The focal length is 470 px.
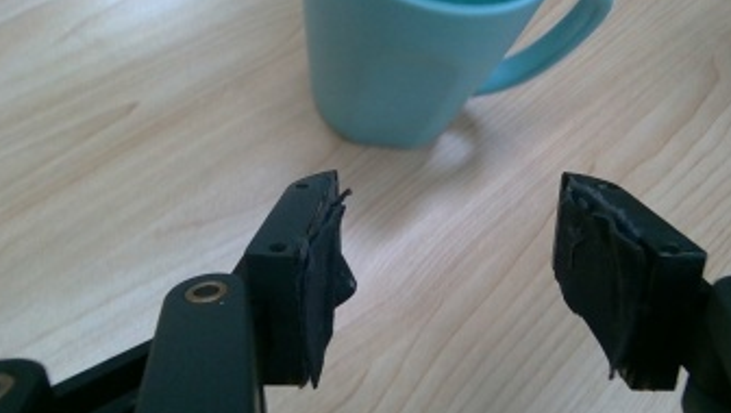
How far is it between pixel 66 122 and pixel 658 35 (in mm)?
336

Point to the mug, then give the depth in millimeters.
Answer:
(420, 44), 154 millimeters

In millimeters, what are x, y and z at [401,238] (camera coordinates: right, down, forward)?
(16, 14, 209)

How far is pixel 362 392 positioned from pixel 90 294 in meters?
0.107

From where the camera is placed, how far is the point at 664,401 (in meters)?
0.197

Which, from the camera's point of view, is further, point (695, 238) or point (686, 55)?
point (686, 55)

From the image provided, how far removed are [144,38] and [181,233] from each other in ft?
0.333

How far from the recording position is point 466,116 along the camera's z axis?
9.47 inches

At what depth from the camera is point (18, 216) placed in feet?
0.623

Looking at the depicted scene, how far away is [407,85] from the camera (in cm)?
17.7

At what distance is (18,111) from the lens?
0.677 feet

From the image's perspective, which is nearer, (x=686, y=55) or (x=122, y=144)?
(x=122, y=144)

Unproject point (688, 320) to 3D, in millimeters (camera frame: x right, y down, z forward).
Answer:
(51, 18, 70)

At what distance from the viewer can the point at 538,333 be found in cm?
20.1

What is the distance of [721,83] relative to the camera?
284 mm

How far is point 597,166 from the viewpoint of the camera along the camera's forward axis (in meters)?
0.241

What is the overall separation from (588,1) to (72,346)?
0.230 meters

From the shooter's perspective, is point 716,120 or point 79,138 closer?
point 79,138
